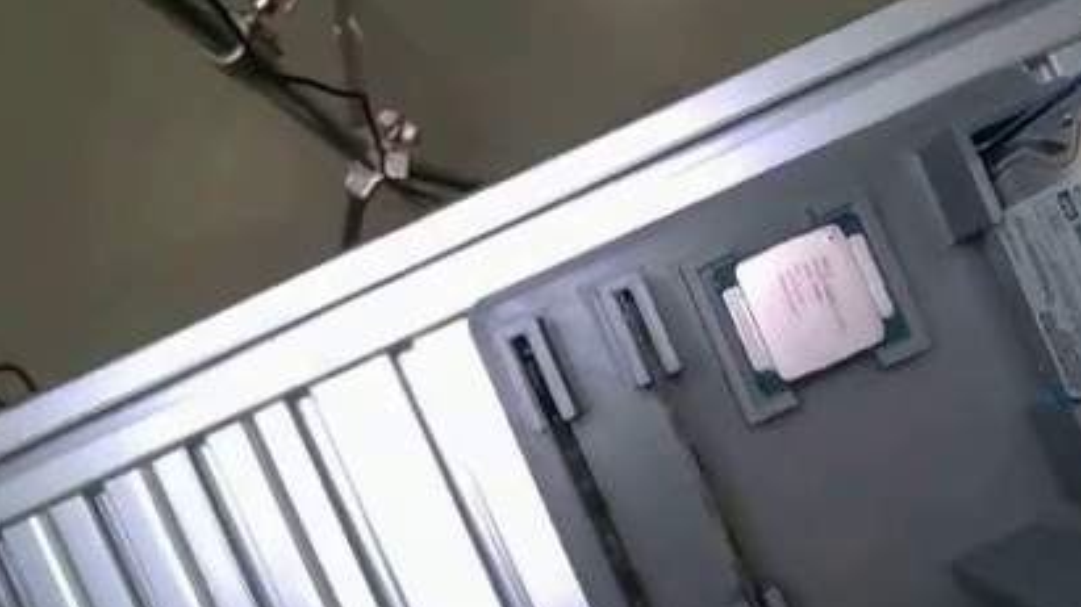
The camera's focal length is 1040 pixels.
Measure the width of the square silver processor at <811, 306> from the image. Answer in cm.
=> 5.0cm
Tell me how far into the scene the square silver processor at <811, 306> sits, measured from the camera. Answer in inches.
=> 13.1in
